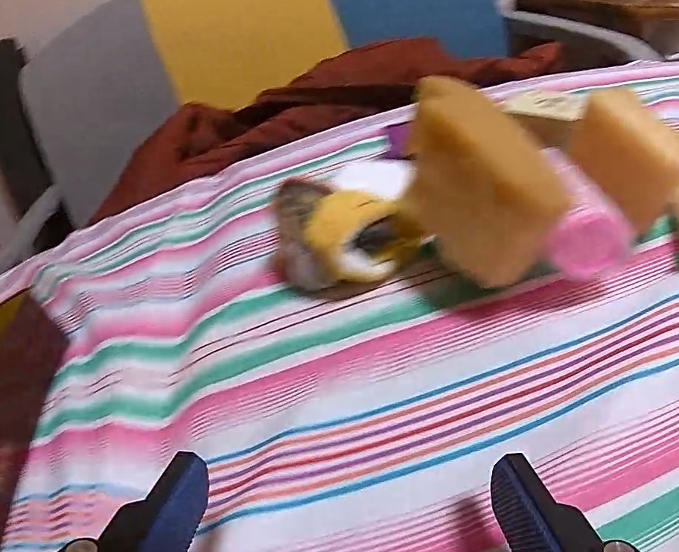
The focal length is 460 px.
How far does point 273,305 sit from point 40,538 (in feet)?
0.584

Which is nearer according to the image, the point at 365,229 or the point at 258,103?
the point at 365,229

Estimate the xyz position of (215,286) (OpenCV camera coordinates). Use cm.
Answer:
(-7.9, 0.6, 28.5)

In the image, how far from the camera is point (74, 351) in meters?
0.282

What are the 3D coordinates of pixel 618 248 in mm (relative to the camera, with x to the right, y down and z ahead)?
(115, -15, 165)

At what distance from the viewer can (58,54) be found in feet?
2.809

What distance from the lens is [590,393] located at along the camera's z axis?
147 millimetres

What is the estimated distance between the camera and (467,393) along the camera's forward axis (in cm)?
16.6

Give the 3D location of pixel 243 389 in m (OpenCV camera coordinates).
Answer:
(-0.044, 0.052, 0.203)

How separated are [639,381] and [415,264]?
0.428 feet

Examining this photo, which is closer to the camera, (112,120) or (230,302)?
(230,302)

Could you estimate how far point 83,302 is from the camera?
32.0 centimetres

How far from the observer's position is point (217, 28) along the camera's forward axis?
0.863m

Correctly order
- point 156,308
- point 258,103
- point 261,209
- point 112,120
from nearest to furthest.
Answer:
1. point 156,308
2. point 261,209
3. point 258,103
4. point 112,120

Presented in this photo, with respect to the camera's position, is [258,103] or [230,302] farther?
[258,103]

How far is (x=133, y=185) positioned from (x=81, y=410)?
44.6cm

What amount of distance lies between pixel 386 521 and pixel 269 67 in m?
0.951

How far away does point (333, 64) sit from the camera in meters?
0.599

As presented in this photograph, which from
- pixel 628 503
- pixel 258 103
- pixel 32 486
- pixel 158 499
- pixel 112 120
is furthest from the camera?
pixel 112 120

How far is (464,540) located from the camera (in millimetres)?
121

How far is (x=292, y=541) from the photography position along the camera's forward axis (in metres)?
0.136

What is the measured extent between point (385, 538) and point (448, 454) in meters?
0.037

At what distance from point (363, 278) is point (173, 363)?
0.119 metres
